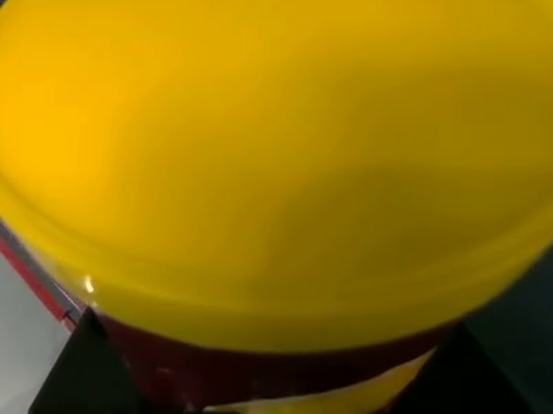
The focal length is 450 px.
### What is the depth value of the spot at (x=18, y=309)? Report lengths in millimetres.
Approximately 1151 mm.

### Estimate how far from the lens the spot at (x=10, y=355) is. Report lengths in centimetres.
Maybe 109.1 cm.

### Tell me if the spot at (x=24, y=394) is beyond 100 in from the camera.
no

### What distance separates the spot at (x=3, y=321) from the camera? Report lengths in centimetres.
About 113.4 cm from the camera.

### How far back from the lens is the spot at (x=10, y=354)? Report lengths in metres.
Its depth is about 1.093 m.

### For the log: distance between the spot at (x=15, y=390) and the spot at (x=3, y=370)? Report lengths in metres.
It comes to 0.064 m.

